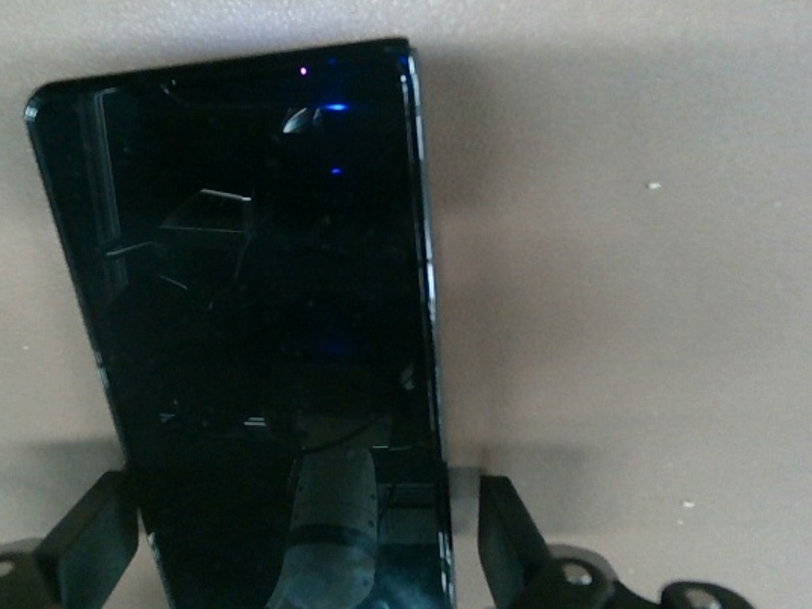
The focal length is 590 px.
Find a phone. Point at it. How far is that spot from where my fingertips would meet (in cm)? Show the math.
Where the fingertips would meet: at (313, 489), depth ~ 16.4 cm
Phone: at (238, 202), depth ~ 10.7 cm
Ahead = object depth - fingertip depth = 10.7 - 16.4 = -5.7 cm
Right of the fingertips ~ -1.0 cm
Down from the fingertips ~ -7.3 cm
Distance = sqrt(ahead**2 + right**2 + down**2) = sqrt((-5.7)**2 + (-1.0)**2 + (-7.3)**2) = 9.3 cm
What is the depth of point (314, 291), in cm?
11.3
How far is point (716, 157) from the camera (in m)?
0.115
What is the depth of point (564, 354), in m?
0.131
